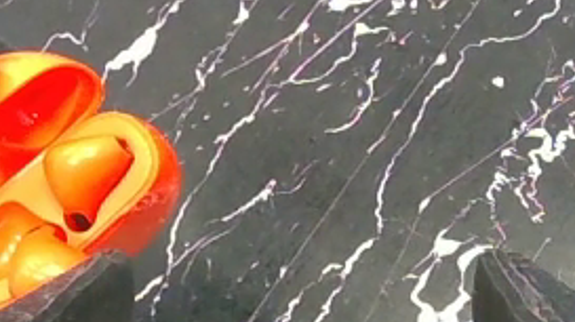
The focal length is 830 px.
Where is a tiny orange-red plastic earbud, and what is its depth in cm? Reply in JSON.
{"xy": [89, 165], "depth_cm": 15.6}
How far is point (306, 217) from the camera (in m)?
0.343
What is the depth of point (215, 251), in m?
0.346
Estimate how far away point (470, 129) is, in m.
0.342
